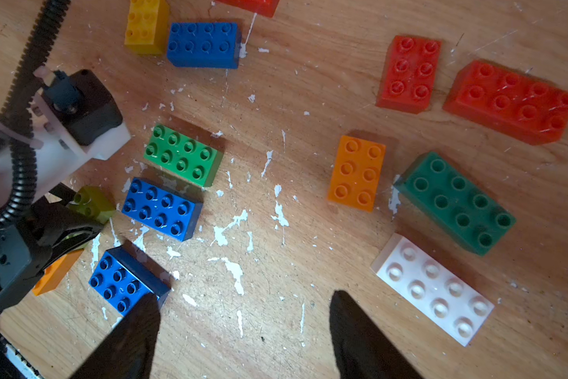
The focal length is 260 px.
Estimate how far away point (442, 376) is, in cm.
18.3
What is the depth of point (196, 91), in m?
0.255
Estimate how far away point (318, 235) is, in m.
0.213
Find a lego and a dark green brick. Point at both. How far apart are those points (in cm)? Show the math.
Lego: at (512, 103), depth ~ 17.9 cm
Dark green brick: at (444, 194), depth ~ 18.0 cm
Gap across the image ~ 7.4 cm
Depth gap = 18.0 - 17.9 = 0.1 cm
Straight-line distance = sqrt(gap across the image**2 + depth gap**2) = sqrt(7.4**2 + 0.1**2) = 7.4 cm
